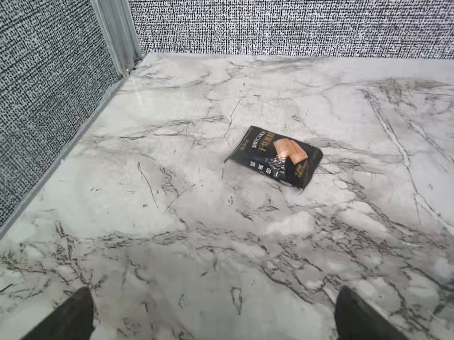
Is the black snack packet at 270,153 small enough across to fit a 5.5 cm opening?
yes
If you measured the black snack packet at 270,153 with a tape, what would you get along its longest side? [cm]
7.0
